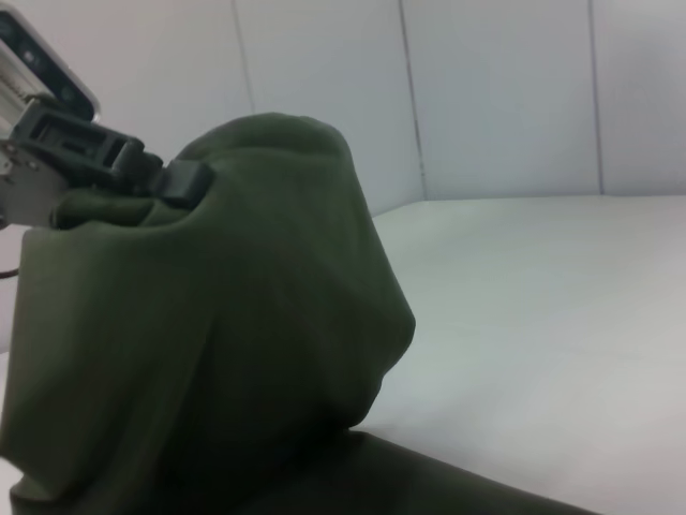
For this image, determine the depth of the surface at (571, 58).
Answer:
Looks like 102.3 cm.
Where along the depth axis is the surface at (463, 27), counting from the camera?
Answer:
113.7 cm, roughly.
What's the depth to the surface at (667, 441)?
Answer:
Somewhere near 38.5 cm.
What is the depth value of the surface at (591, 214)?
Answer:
Estimated at 96.9 cm.
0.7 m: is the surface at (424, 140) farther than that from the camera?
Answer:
Yes
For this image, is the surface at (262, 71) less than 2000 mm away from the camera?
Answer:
Yes
